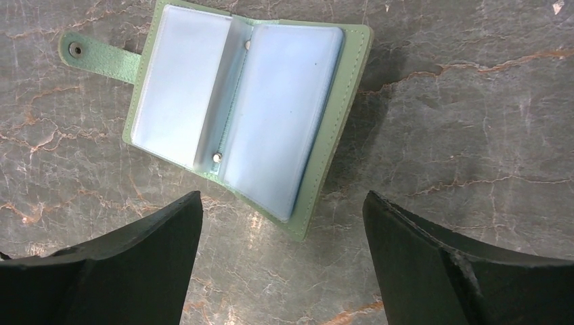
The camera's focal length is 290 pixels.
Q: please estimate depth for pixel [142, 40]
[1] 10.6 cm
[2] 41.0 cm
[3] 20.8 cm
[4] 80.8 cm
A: 3
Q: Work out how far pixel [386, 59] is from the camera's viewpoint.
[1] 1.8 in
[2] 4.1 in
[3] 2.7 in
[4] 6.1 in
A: 4
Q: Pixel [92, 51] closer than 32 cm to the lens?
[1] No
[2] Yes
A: 2
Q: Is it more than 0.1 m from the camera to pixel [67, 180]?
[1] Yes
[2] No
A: 1
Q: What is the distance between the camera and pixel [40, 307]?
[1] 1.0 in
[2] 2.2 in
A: 2
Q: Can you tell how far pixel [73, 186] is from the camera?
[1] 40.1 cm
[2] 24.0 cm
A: 2
